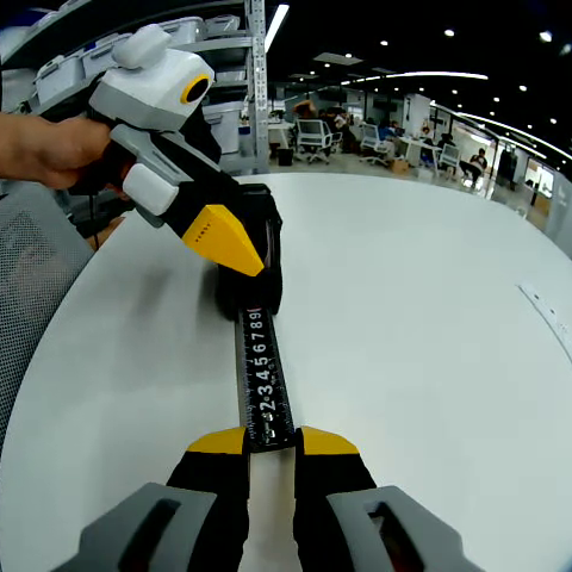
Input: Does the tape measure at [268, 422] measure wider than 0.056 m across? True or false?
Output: false
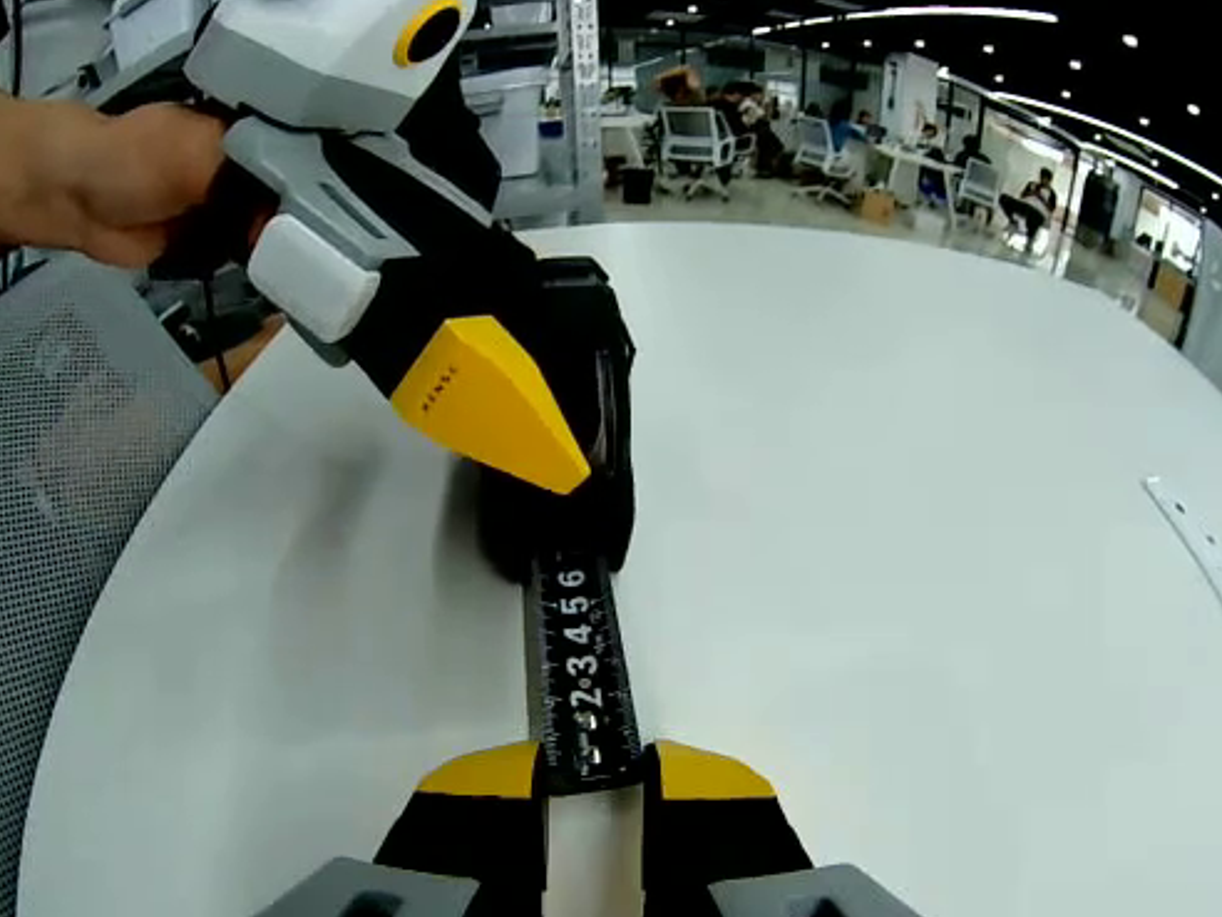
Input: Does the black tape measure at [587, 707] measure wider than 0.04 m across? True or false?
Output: false
